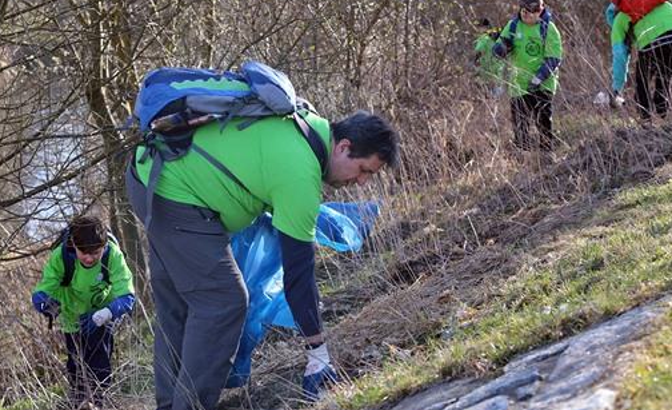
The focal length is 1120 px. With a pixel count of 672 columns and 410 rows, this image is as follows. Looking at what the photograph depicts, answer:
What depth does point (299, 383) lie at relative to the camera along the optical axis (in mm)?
5565

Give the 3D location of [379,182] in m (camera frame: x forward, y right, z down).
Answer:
(9.07, 0.35, -0.18)

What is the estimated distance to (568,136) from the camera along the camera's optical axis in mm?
9283

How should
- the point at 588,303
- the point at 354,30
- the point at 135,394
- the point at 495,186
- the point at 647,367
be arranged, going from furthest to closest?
the point at 354,30 > the point at 495,186 > the point at 135,394 > the point at 588,303 > the point at 647,367

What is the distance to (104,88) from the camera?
30.0 ft

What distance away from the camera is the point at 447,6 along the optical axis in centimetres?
1110

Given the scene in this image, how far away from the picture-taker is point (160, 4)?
364 inches

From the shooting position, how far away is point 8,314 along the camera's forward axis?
6.34 meters

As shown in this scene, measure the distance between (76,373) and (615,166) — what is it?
13.2 feet

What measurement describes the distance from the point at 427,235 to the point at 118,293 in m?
2.30

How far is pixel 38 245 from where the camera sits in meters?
7.90

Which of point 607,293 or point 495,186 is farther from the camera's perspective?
point 495,186

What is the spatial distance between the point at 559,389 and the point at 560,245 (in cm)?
289

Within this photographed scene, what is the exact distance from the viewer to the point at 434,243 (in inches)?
294

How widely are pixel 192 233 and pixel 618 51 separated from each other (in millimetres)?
6083

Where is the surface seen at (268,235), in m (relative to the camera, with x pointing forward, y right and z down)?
(5.60, -0.34, 0.15)

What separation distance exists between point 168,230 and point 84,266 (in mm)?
1686

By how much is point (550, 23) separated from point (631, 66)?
389 cm

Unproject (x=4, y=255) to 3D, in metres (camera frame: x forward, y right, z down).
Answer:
(7.52, -2.23, 0.34)

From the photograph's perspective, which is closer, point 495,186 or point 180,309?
point 180,309

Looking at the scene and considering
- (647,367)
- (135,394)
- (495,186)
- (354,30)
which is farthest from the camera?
(354,30)

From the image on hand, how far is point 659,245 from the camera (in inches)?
211

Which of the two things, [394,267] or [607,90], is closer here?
[394,267]
